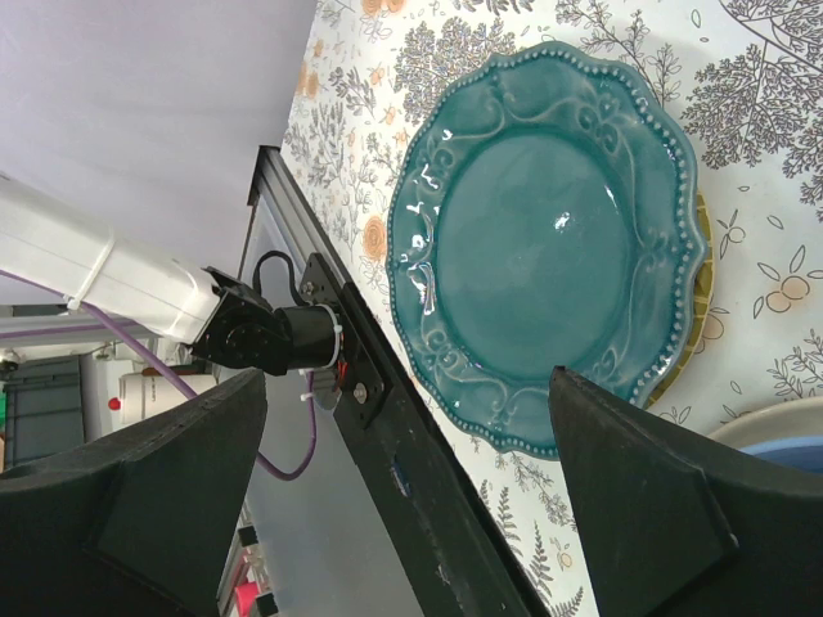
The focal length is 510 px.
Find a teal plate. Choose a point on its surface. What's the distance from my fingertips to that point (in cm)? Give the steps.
Where the fingertips would meet: at (407, 379), depth ≈ 14.9 cm
Teal plate: at (547, 243), depth ≈ 25.5 cm
Forward = object depth − fingertip depth = 25.5 − 14.9 = 10.6 cm
Right of the fingertips ≈ 7.0 cm
Down from the fingertips ≈ -5.5 cm
Distance = √(forward² + right² + down²) = √(10.6² + 7.0² + (-5.5)²) = 13.8 cm
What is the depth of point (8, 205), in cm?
31.8
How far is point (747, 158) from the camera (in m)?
0.21
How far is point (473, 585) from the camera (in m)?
0.37
